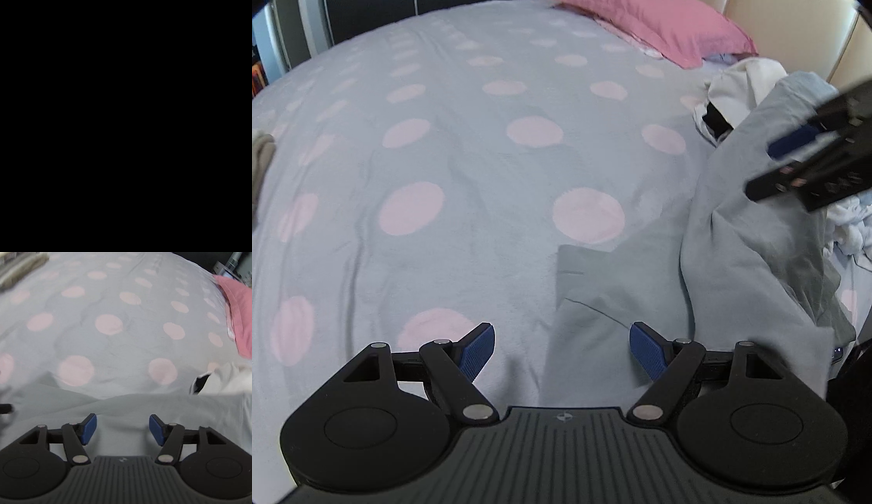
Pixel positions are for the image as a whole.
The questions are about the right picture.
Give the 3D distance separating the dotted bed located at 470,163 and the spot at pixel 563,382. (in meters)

0.268

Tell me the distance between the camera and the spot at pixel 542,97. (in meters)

0.429

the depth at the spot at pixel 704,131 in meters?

0.390

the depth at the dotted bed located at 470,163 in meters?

0.327

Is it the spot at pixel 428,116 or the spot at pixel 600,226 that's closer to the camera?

spot at pixel 600,226

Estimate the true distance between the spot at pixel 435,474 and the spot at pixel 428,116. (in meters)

0.474

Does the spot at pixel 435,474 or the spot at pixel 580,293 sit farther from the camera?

spot at pixel 580,293

